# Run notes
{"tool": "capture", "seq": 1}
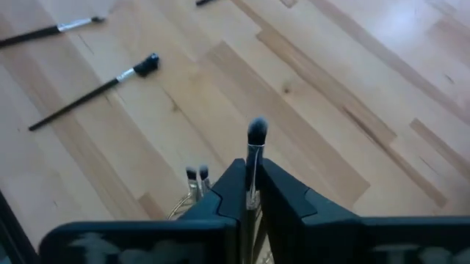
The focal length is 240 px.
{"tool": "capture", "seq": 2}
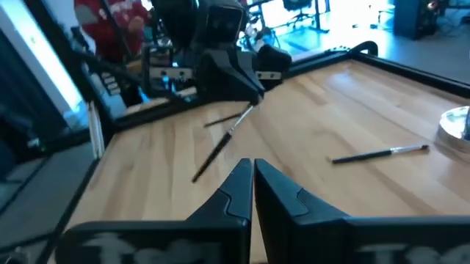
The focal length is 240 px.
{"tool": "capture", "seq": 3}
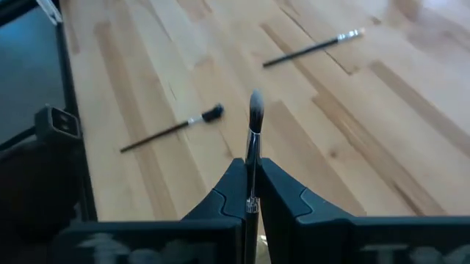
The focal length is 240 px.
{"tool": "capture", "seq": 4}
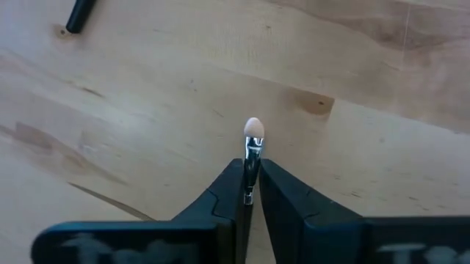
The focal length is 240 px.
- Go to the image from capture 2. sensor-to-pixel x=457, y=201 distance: 27 cm
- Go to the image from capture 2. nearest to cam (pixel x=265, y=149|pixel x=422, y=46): pixel x=265, y=149
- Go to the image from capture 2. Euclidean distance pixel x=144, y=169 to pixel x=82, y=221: 14 cm
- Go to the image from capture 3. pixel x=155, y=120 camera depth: 34 cm
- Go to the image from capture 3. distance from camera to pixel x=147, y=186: 30 cm
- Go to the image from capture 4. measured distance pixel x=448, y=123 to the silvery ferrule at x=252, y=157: 8 cm
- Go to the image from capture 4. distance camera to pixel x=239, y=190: 7 cm
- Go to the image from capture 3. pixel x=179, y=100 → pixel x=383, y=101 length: 26 cm
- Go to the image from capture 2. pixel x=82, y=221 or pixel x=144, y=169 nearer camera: pixel x=82, y=221
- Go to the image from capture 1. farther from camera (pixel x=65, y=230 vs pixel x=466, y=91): pixel x=466, y=91
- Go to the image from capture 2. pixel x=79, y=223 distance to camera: 40 cm
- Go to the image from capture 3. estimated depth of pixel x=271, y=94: 32 cm
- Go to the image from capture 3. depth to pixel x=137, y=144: 33 cm
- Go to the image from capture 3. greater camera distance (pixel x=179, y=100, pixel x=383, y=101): pixel x=179, y=100
